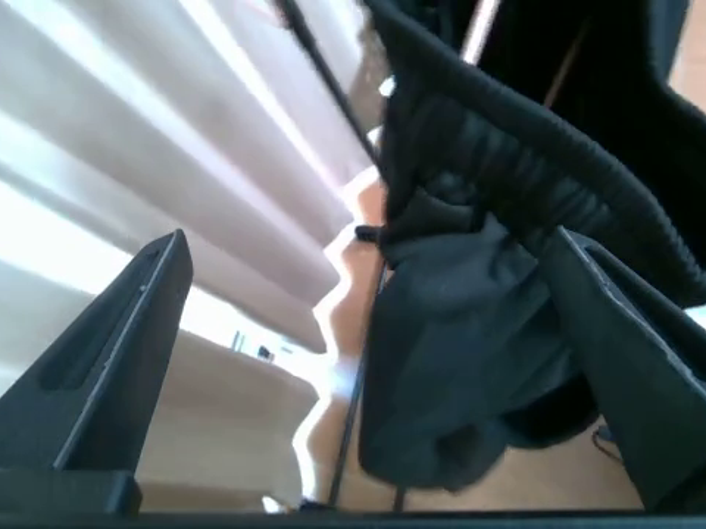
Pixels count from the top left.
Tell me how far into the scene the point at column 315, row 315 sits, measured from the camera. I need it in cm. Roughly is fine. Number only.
131
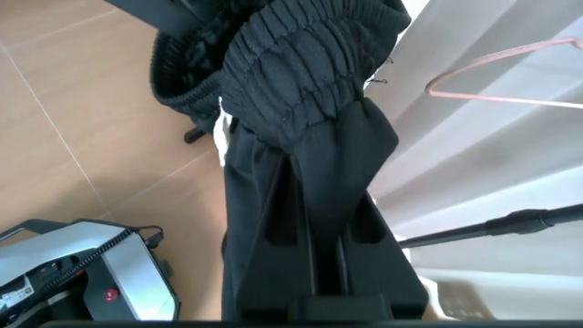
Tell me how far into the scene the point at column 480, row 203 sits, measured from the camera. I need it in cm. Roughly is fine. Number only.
78
